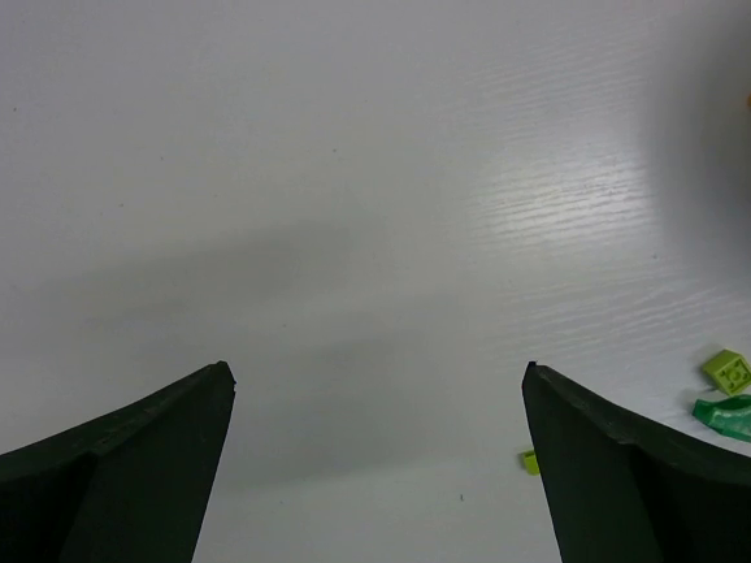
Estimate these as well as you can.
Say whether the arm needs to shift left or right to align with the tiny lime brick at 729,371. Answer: right
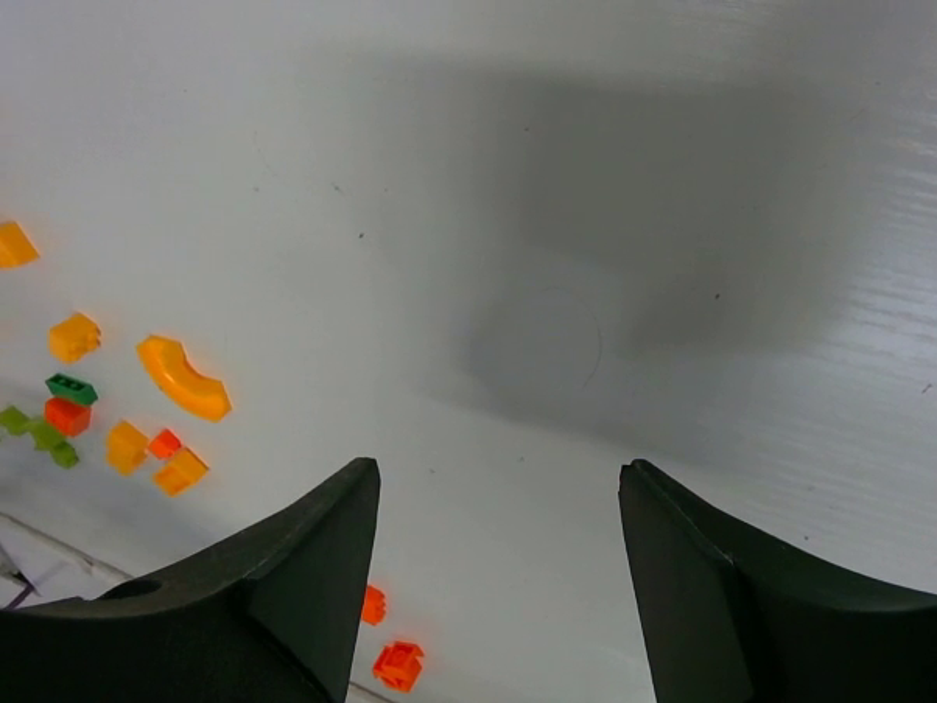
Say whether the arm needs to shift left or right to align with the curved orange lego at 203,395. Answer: left
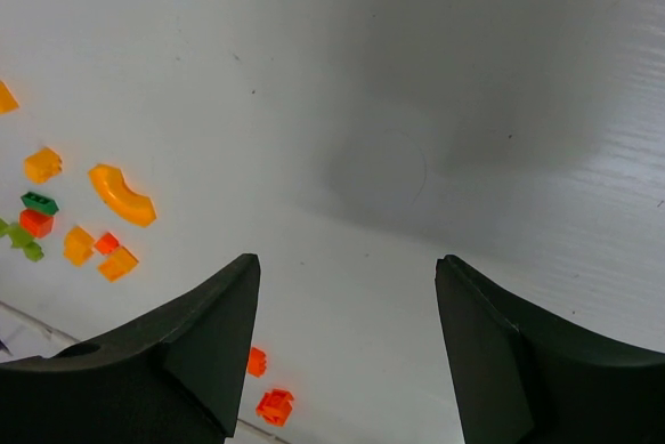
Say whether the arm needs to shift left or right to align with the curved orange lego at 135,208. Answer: left
